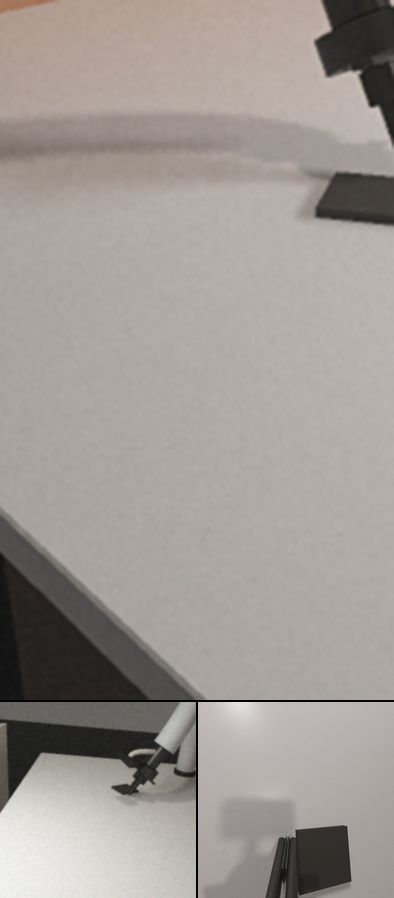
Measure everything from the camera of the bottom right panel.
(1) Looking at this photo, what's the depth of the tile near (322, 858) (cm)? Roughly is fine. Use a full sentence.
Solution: The tile near (322, 858) sits 12 cm from the camera.
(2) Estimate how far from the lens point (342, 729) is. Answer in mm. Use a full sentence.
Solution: The z-distance from the camera to point (342, 729) is 156 mm.
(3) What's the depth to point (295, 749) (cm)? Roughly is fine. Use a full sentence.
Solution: Looking through the camera, point (295, 749) is about 13 cm away.
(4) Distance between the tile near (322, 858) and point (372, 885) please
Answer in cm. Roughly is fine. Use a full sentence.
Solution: The segment joining the tile near (322, 858) and point (372, 885) has a length of 10 cm.
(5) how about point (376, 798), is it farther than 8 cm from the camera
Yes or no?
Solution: Yes.
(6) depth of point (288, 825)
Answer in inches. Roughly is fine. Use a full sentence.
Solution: From the lens, point (288, 825) is about 5 in away.
